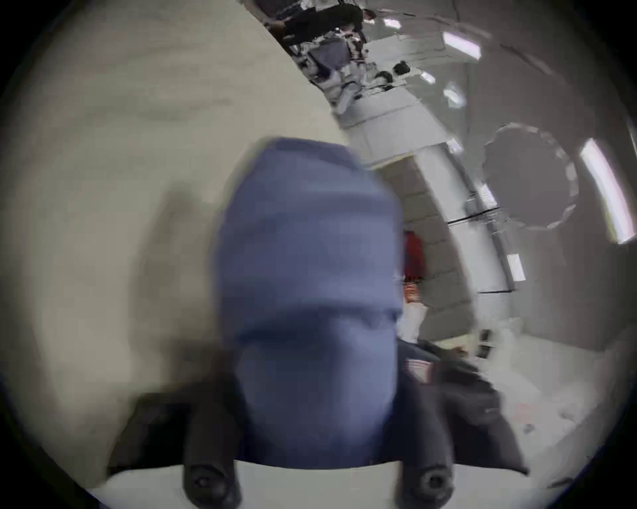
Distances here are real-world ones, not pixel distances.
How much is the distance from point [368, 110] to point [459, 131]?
roughly 246.6 in
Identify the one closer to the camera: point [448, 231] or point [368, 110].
point [448, 231]
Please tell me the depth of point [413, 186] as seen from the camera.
roughly 39.2 in
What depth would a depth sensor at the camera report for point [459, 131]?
roughly 211.0 in
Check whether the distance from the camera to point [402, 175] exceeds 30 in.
yes
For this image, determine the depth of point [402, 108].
roughly 93.9 in
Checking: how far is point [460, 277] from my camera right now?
roughly 29.3 in
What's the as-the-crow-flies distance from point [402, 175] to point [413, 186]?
roughly 4.7 in
